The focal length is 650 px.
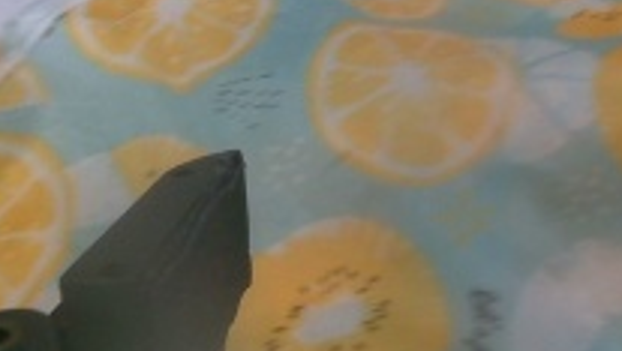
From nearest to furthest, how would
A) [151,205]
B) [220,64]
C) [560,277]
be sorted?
[151,205] < [560,277] < [220,64]

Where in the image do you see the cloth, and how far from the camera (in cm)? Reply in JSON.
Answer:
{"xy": [497, 91], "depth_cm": 16.6}

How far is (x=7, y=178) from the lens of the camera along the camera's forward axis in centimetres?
15.9

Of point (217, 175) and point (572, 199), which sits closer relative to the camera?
point (217, 175)

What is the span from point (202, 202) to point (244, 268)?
0.02 m

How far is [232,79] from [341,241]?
0.05m

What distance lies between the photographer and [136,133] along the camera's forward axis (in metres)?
0.16

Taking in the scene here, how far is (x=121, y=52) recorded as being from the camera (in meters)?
0.17

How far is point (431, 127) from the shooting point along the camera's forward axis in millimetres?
160

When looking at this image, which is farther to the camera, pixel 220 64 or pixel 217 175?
pixel 220 64

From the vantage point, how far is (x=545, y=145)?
15.7 cm

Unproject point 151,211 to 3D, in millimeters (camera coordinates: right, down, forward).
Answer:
(-19, 4, 84)

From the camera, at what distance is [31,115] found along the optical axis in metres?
0.16

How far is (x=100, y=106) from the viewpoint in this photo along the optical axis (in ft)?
0.54

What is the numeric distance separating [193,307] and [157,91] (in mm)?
96

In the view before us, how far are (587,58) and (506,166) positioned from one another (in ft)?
0.13

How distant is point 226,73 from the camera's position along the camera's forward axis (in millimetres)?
169

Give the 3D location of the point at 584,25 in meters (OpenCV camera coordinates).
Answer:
(0.076, -0.042, 0.172)
